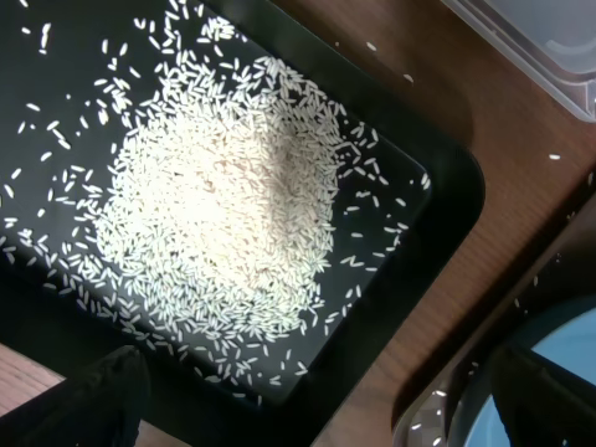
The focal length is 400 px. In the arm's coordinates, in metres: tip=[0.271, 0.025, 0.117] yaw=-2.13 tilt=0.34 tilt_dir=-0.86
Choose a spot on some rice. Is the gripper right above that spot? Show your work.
Rice: at (226, 211)
Going straight down, the gripper lands at: (290, 257)
Error right in the image ≈ -0.033 m
Error up in the image ≈ 0.024 m
Image right, in the arm's axes = (cos(yaw), sin(yaw)) = (cos(-2.13), sin(-2.13)) = (-0.531, -0.848)
Image up, in the arm's axes = (-sin(yaw), cos(yaw)) = (0.848, -0.531)
Move = error right × image right + error up × image up = -0.033 × (-0.531, -0.848) + 0.024 × (0.848, -0.531) = (0.038, 0.015) m
Target = tip + move = (0.271, 0.025) + (0.038, 0.015) = (0.309, 0.040) m
Length of the move = √(0.038² + 0.015²) = 0.041 m
Lined up (within 0.02 m)? 0.041 ≥ 0.02, so no
